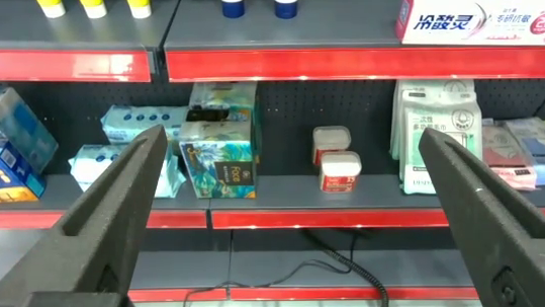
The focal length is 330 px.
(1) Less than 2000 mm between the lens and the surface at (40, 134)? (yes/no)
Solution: yes
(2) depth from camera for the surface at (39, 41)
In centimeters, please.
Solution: The surface at (39, 41) is at a depth of 42.3 cm.
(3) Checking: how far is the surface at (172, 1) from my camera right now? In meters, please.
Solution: The camera is separated from the surface at (172, 1) by 0.510 m.
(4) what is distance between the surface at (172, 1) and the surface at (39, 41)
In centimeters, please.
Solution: The surface at (172, 1) and the surface at (39, 41) are 19.3 cm apart.
